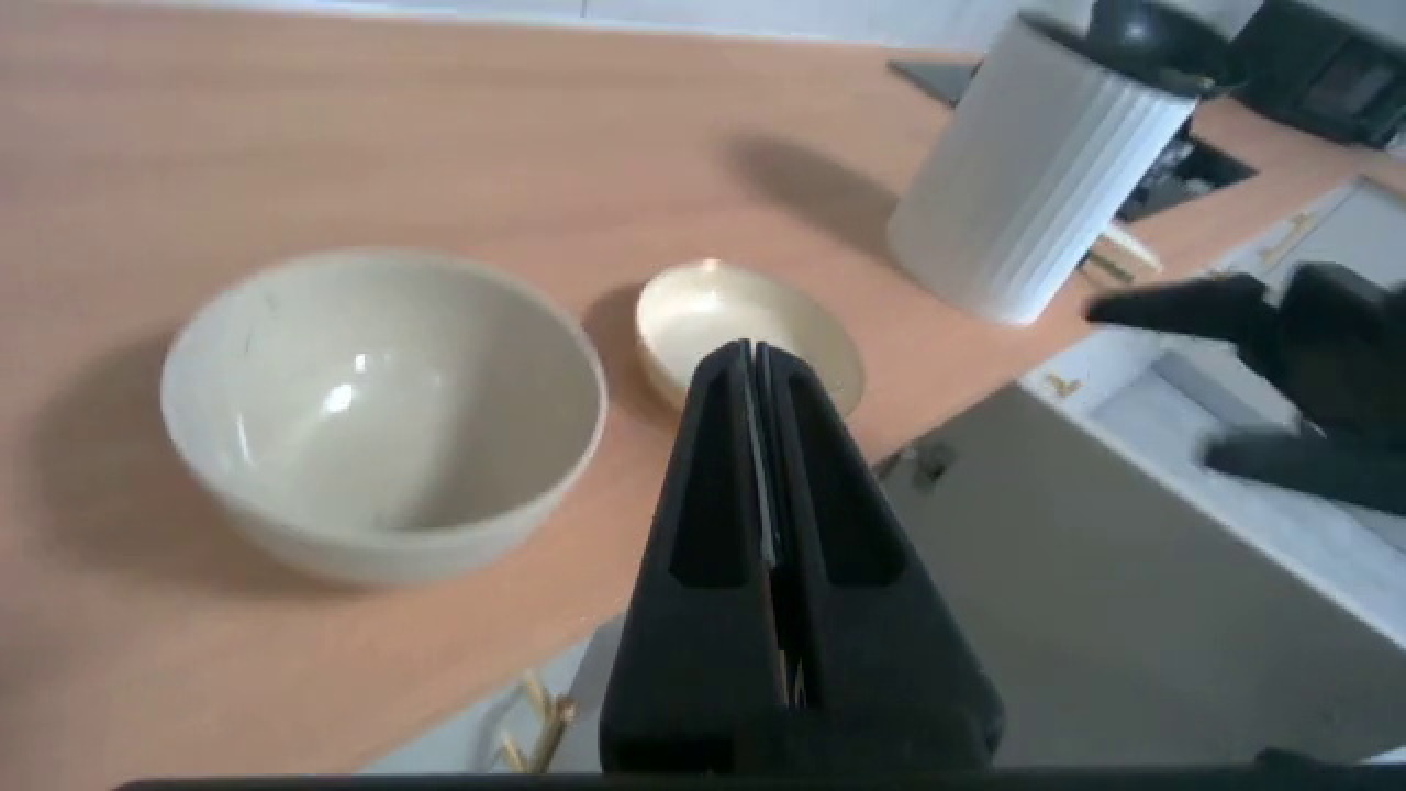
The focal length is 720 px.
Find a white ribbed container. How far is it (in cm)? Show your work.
Pixel: (1027, 163)
Edge pixels: (960, 101), (1111, 218)
Span in pixels = √((1111 - 960)² + (218 - 101)²) = 191 px
Actual span ≈ 13.7 cm
Depth = focal length · actual span / span in pixels = 720 · 13.7 / 191 = 51.6 cm
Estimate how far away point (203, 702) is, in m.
0.23
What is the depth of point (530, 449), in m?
0.30
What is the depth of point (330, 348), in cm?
29.9
